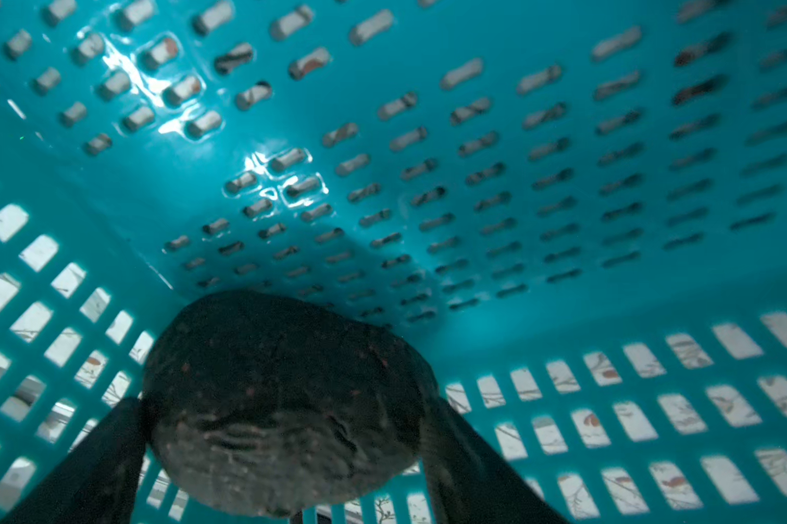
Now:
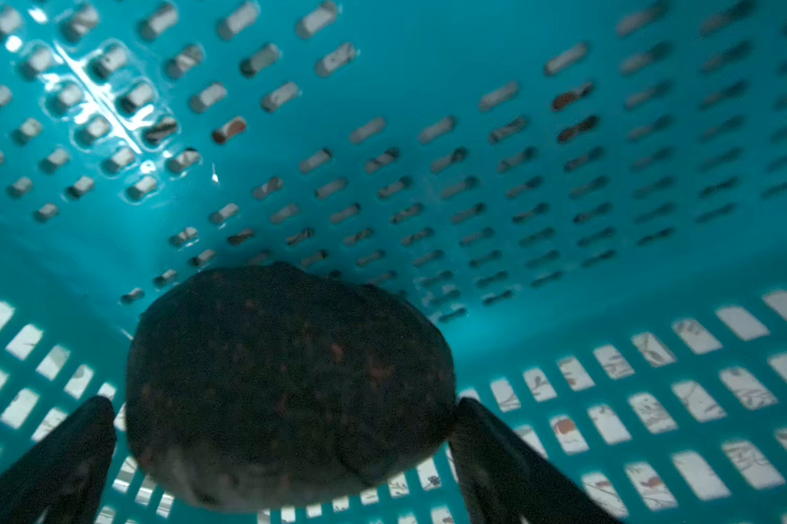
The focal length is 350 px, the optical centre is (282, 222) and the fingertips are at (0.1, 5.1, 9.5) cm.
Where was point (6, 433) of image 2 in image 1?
[51, 370]
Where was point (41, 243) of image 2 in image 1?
[89, 179]
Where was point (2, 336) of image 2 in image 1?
[47, 272]
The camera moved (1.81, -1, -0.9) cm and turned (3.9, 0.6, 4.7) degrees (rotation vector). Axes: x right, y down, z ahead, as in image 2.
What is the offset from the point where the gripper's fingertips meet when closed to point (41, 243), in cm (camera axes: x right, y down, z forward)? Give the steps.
In image 1: (89, 179)
Lens distortion: small
Without the rotation = (89, 179) rotated by (-3.9, -0.6, -4.7) degrees = (83, 219)
Shift in x = 83 − 41 = 42 px
Pixels from centre = 83 − 282 = -199 px
Depth = (focal length × move right − pixels from centre × move ahead) / shift = (350 × 1.81 − (-199) × (-0.9)) / 42 = (633.5 − 179.1) / 42 = 454.4 / 42 = 10.8 cm
Right of the camera = (x − centre x) × depth / focal length = (41 − 282) × 10.8 / 350 = -7.4 cm
Down from the camera = (y − centre y) × depth / focal length = (243 − 222) × 10.8 / 350 = 0.6 cm
From the fingertips = (right, down, depth) − fingertips = (-7.4, 0.6, 10.8) − (0.1, 5.1, 9.5) = (-7.5, -4.5, 1.3) cm
Between the fingers? no
